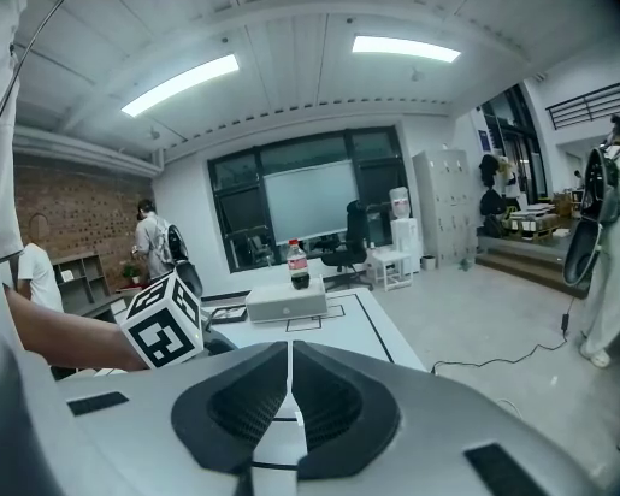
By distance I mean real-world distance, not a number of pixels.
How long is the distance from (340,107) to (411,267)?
270.0 cm

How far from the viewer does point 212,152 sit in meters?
2.72

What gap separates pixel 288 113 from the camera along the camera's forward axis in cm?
256.5

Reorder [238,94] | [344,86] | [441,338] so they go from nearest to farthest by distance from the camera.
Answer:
[441,338], [238,94], [344,86]

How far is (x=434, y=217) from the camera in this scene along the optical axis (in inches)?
102.74

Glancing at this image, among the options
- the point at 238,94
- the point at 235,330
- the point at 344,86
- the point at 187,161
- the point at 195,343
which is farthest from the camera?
the point at 187,161

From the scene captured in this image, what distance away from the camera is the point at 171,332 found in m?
0.14

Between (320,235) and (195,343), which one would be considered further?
(320,235)

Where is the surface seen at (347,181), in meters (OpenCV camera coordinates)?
(0.682, -1.199, 3.197)

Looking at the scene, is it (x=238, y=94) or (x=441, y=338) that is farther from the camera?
(x=238, y=94)

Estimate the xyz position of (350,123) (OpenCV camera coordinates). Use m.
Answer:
(0.751, -2.167, 2.852)

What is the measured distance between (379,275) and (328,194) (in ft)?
5.33

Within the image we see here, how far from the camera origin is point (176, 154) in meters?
2.51

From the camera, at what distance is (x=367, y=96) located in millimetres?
2483

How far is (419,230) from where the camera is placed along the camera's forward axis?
3016 millimetres

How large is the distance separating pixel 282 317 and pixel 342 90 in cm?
314.7

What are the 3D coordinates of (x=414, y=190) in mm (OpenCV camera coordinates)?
(1849, -1001, 2975)

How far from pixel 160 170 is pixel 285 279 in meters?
2.92

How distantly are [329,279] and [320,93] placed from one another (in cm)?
291.2

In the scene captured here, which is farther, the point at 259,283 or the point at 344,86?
the point at 259,283

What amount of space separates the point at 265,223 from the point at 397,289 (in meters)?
2.35

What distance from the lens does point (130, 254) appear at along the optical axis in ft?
6.53

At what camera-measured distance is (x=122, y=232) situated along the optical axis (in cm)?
186.9
